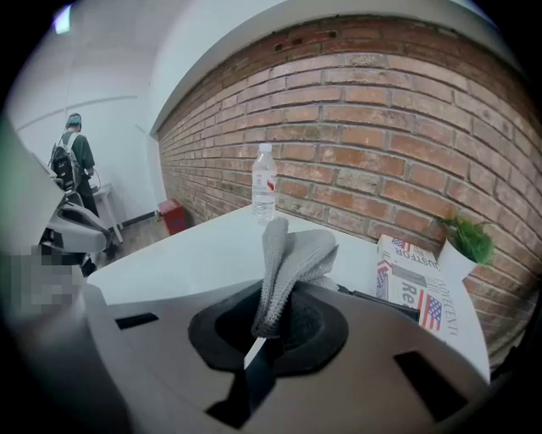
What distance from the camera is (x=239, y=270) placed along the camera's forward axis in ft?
0.759

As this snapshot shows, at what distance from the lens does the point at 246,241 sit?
0.316m

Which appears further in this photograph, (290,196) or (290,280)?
(290,196)

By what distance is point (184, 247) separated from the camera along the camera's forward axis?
0.900 ft

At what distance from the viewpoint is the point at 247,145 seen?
0.483 meters

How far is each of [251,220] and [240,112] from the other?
0.458m

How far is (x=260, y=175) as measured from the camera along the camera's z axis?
0.318 metres

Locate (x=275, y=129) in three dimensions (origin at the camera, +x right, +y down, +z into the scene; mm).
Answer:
(13, -297, 390)

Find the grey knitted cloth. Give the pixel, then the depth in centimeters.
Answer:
(290, 253), 10.4 centimeters

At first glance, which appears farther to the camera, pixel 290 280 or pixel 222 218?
pixel 222 218

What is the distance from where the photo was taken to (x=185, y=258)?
0.244m

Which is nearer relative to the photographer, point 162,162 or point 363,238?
point 363,238

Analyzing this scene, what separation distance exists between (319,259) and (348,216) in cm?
31.4

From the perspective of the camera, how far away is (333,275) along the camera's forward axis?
0.743ft

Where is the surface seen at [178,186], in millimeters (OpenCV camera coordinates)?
(-1054, -328, 1239)

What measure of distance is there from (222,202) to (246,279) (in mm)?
602

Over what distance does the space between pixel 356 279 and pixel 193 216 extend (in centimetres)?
134.4

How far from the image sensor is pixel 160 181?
71.12 inches
